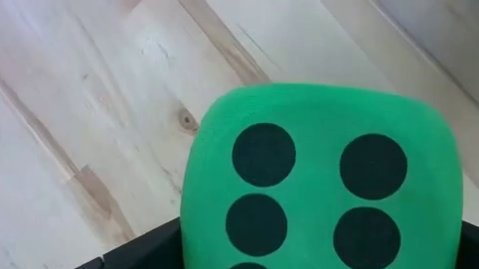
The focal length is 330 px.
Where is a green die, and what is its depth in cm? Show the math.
Pixel: (322, 208)
Edges: (181, 220), (460, 220)
Size in pixels = 460 − 181 = 279 px
Actual size ≈ 7.4 cm
Distance from the camera = focal length × actual size ÷ size in pixels = 330 × 7.4 ÷ 279 = 8.8 cm
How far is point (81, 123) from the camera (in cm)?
18.1
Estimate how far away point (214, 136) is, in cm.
8.6
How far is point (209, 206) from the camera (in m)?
0.087
